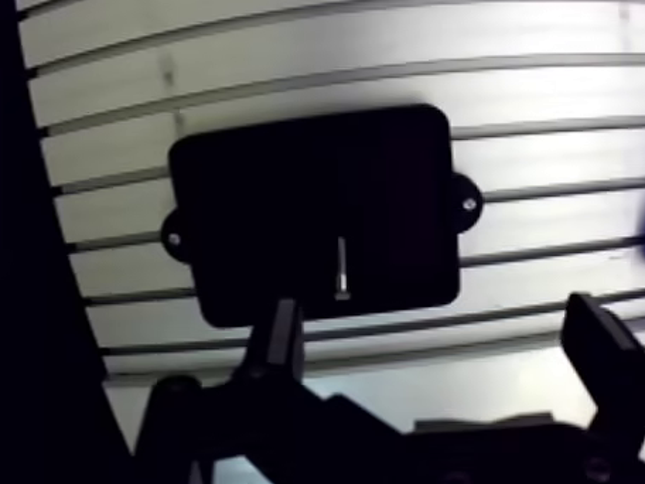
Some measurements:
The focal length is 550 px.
Which is closer to where the photo was taken from, pixel 89,286 or the counter located at 309,64?
A) the counter located at 309,64
B) pixel 89,286
A
Find the depth of pixel 408,330.
A) 43 cm
B) 82 cm
A
I want to know how far pixel 485,94 is from the camera.
A) 21 cm
B) 37 cm
B
distance from camera to the black tray located at 255,190?
A) 76 cm
B) 39 cm
B
